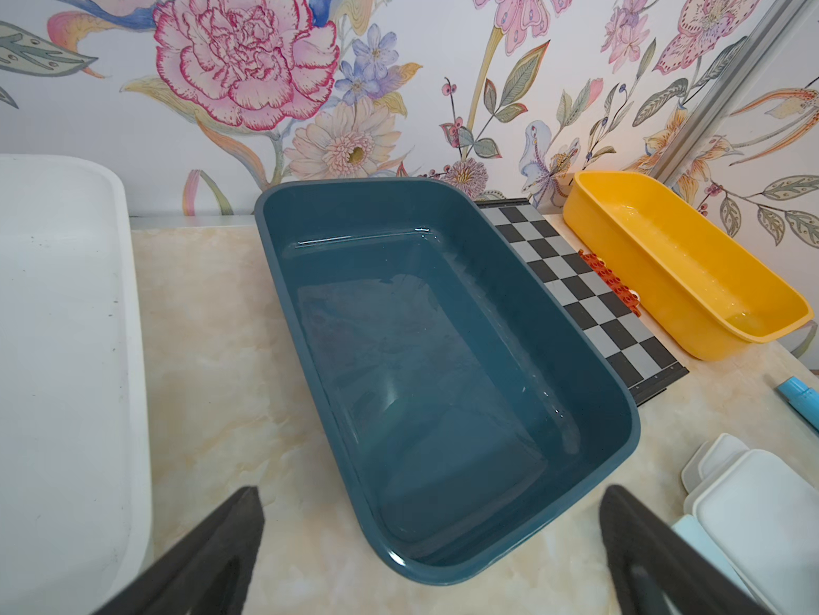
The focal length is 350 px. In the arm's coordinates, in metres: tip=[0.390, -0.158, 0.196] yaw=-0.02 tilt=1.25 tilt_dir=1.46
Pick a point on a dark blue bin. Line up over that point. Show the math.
Dark blue bin: at (477, 412)
Going straight down, the gripper lands at: (352, 603)
Offset right in the picture ~ 0.093 m
Offset up in the picture ~ 0.134 m
Picture right, in the arm's axes = (cos(yaw), sin(yaw)) = (cos(-0.02), sin(-0.02)) = (1.000, -0.020)
Picture up, in the arm's axes = (-sin(yaw), cos(yaw)) = (0.020, 1.000)
Move = offset right * picture right + offset up * picture up = 0.093 * (1.000, -0.020) + 0.134 * (0.020, 1.000) = (0.096, 0.132) m
Target = tip + move = (0.390, -0.158) + (0.096, 0.132) = (0.486, -0.026) m
Distance to move = sqrt(0.096**2 + 0.132**2) = 0.163 m
Lined up already (within 0.02 m)? 0.163 >= 0.02, so no
